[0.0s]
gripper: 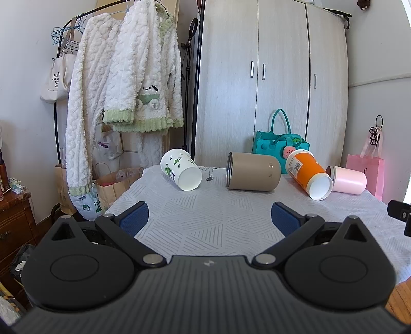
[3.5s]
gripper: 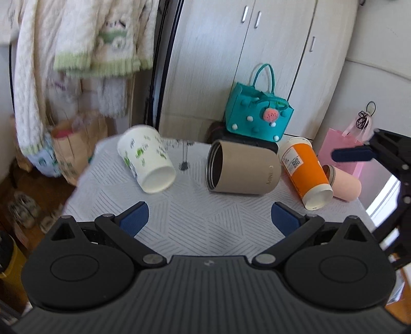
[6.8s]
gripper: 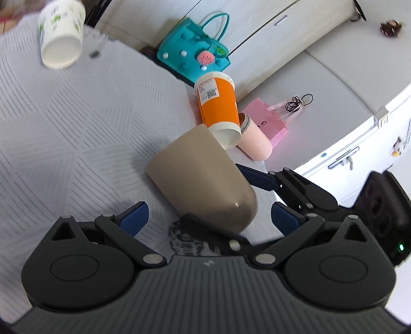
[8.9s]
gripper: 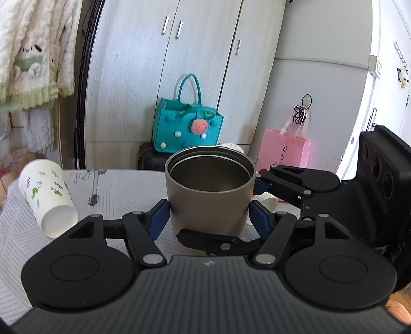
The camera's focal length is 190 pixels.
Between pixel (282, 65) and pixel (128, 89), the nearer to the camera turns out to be pixel (128, 89).
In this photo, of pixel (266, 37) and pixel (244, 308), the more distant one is pixel (266, 37).
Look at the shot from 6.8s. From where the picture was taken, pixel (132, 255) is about 6 cm away.
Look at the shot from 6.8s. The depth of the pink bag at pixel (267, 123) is 101 cm.
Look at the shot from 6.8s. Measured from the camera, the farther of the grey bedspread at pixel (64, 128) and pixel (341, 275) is the grey bedspread at pixel (64, 128).
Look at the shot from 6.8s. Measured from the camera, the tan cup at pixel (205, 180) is 15 cm away.
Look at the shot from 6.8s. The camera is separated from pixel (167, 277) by 5 cm.
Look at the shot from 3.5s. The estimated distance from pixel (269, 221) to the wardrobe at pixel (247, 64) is 84 cm.
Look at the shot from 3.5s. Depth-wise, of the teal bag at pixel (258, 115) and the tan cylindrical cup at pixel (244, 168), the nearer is the tan cylindrical cup.
